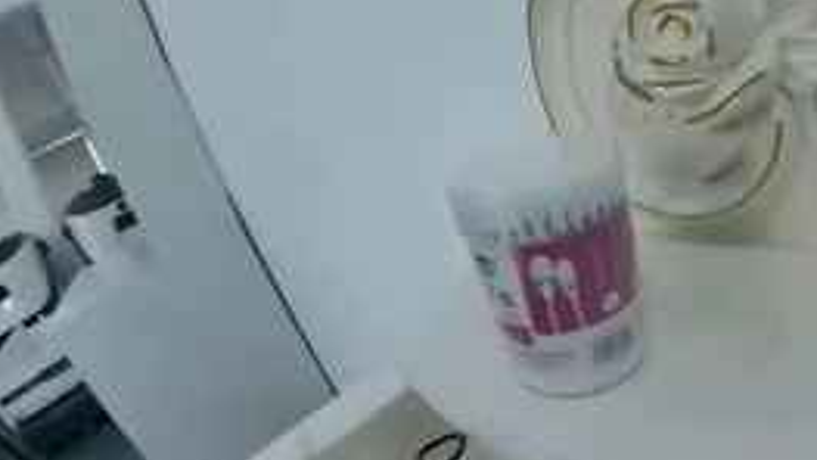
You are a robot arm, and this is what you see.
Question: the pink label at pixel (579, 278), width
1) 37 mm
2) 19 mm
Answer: 1) 37 mm

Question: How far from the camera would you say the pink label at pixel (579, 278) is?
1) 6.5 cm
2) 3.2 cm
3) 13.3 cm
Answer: 3) 13.3 cm

